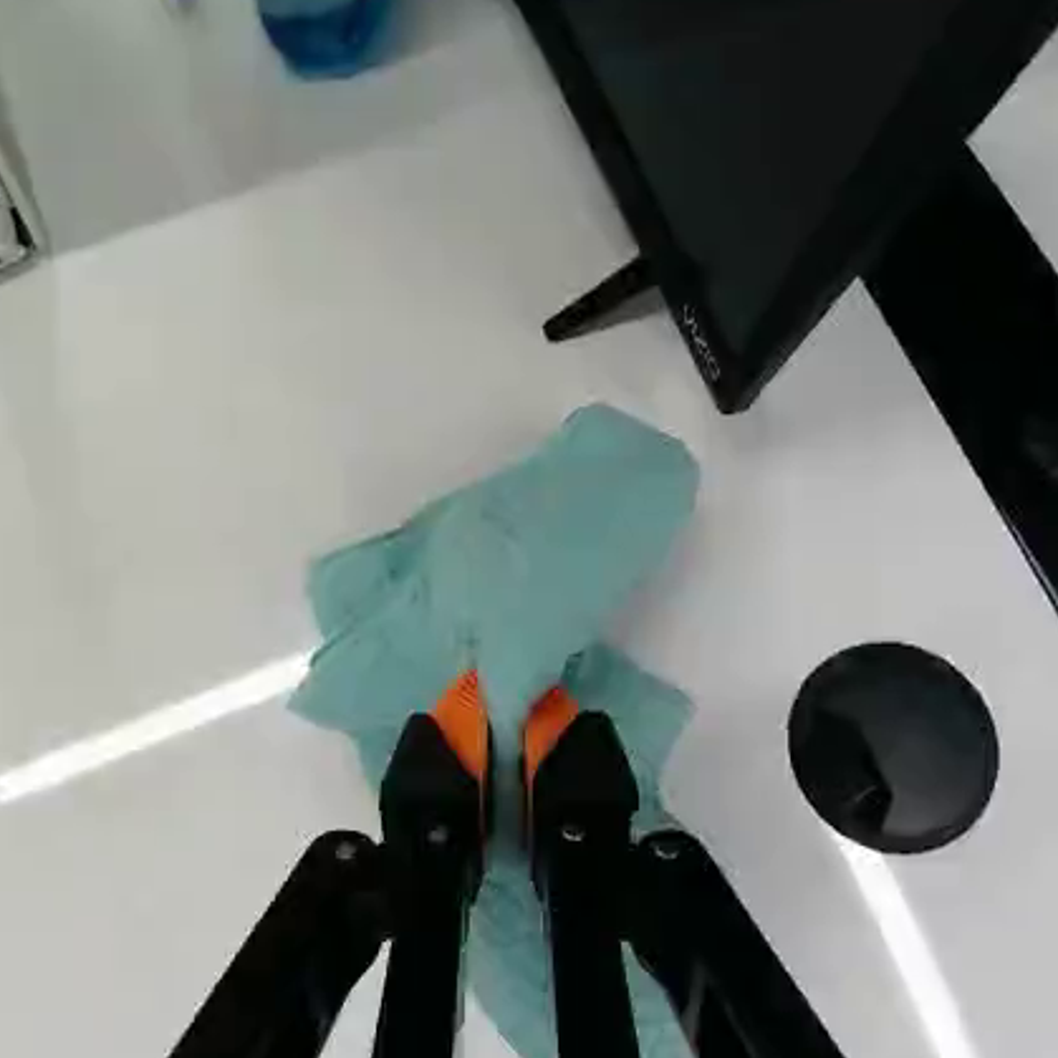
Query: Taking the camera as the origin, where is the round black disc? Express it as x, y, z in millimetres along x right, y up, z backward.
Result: (170, -67, -262)
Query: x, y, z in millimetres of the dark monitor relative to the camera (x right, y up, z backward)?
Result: (76, 115, -152)
